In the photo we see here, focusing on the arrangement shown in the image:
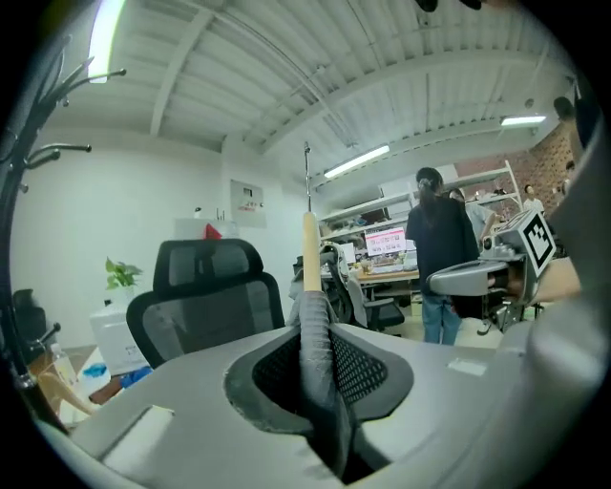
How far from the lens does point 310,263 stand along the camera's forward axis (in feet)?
0.339

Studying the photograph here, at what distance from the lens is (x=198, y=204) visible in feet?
4.374

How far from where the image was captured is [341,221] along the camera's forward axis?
10.509 ft

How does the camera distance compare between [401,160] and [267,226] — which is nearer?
[267,226]

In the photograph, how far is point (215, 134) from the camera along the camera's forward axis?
1441 millimetres

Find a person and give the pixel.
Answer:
(442, 247)

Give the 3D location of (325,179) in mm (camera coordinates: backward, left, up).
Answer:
(-3025, -382, 1497)

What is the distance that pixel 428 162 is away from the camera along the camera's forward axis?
2.098m

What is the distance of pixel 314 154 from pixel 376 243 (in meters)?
1.892

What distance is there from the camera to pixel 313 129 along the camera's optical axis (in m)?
1.754

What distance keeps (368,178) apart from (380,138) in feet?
3.016

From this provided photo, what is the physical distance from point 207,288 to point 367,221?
9.749ft

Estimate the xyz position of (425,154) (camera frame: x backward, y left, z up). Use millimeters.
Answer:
(-2065, -2296, 1803)

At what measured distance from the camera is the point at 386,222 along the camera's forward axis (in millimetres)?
2196

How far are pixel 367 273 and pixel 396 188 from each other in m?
2.247

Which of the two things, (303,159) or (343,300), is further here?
(303,159)

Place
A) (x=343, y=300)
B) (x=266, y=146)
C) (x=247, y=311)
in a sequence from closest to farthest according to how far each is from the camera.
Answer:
(x=247, y=311)
(x=343, y=300)
(x=266, y=146)

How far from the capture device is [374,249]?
214.0cm
